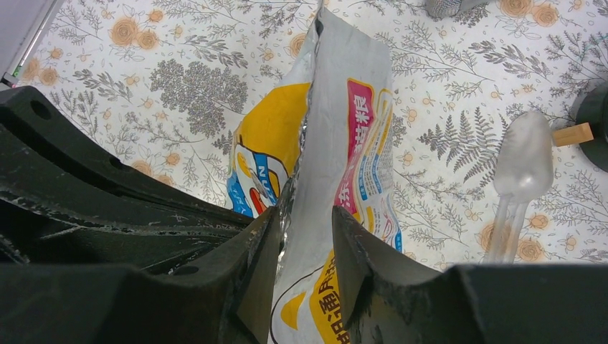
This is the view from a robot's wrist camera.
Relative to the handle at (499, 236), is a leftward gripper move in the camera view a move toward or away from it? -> Away from.
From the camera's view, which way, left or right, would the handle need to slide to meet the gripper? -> Left.
